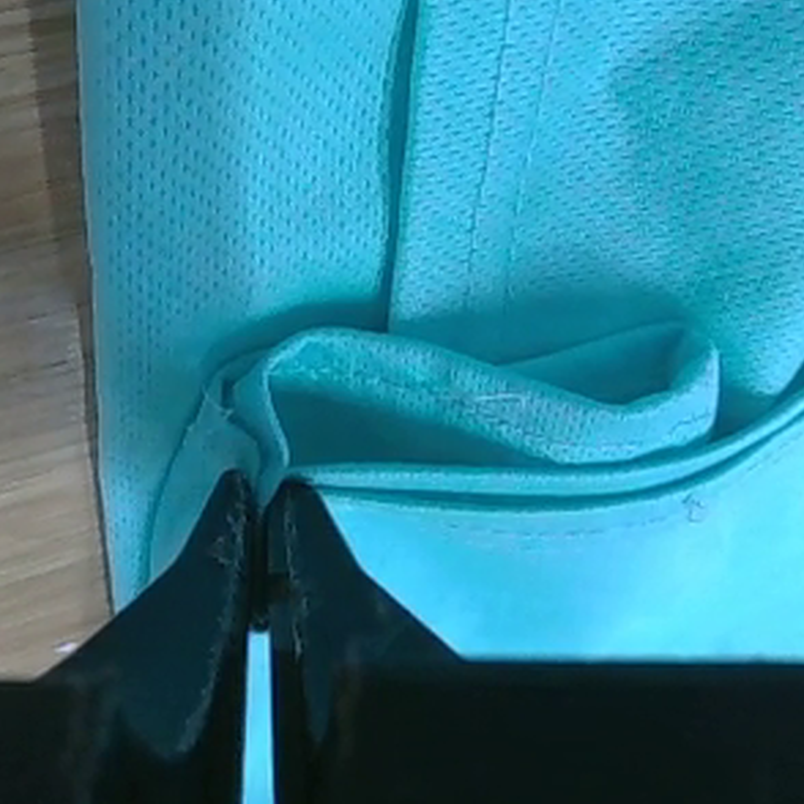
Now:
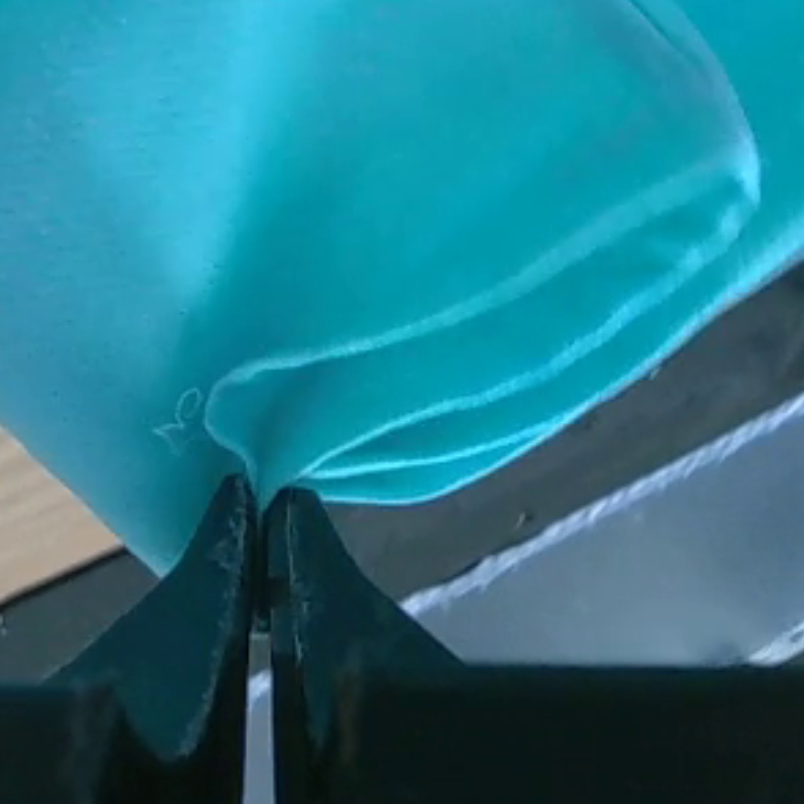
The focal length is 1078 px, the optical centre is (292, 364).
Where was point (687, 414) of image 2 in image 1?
out of view
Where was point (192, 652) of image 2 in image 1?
on the gripper
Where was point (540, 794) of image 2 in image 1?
on the gripper
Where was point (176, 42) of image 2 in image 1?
out of view
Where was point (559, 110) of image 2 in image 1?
out of view
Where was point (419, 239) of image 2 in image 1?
out of view
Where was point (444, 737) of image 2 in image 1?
on the gripper
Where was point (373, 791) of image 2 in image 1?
on the gripper
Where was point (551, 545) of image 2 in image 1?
out of view
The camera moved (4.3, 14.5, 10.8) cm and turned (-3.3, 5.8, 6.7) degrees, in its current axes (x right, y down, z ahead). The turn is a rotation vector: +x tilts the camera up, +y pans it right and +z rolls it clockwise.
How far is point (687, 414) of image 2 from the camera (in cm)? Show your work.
In image 1: out of view, so can't triangulate
Depth by eye ≈ 41.4 cm
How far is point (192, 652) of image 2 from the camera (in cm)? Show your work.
In image 1: it moves with the camera, so can't triangulate
Depth by eye ≈ 8.6 cm
